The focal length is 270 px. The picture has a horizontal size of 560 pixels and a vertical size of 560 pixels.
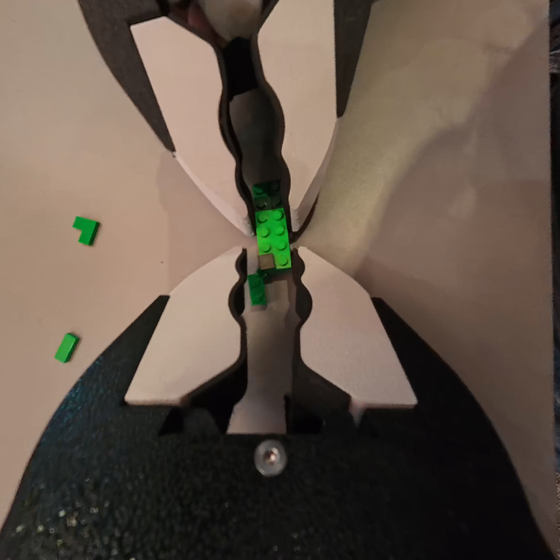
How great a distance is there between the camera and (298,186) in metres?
0.120

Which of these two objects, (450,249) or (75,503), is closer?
(75,503)

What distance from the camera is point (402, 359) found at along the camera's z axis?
0.247ft

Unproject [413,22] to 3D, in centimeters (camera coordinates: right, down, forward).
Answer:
(7.8, -15.1, 15.6)

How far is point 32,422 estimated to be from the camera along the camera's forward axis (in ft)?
0.516

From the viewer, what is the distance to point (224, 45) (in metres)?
0.114

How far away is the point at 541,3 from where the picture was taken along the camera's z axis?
0.148 metres

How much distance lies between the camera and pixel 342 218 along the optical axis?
0.490 feet

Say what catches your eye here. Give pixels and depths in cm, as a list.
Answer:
- small tile (66, 348): 15.6 cm
- worktop (33, 121): 18.2 cm
- L-shaped plate (87, 230): 16.3 cm

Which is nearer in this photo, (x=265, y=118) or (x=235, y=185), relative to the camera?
(x=235, y=185)

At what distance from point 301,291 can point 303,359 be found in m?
0.032

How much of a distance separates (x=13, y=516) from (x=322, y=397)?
62 millimetres

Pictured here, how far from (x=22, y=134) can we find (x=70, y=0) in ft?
0.367

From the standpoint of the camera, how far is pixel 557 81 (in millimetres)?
156

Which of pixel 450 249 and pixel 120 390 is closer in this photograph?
pixel 120 390

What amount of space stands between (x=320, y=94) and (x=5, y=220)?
220 millimetres

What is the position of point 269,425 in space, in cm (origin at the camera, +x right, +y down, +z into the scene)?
(-0.6, 7.4, 14.2)

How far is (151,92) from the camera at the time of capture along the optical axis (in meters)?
0.095
